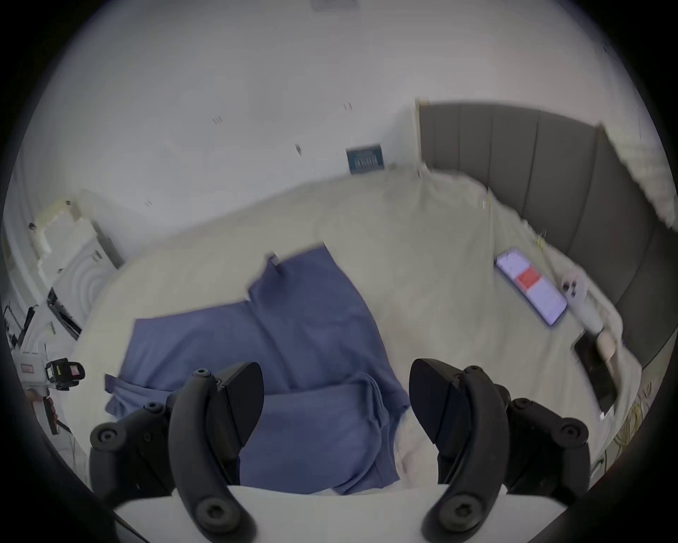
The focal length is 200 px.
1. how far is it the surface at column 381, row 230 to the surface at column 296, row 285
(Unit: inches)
8.9 inches
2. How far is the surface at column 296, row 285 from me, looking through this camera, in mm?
354 millimeters
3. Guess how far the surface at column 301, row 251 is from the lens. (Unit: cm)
43.3 centimeters
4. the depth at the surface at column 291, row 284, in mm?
356 millimeters
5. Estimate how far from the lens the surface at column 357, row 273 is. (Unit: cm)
36.2 centimeters
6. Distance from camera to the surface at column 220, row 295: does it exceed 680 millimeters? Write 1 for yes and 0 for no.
0
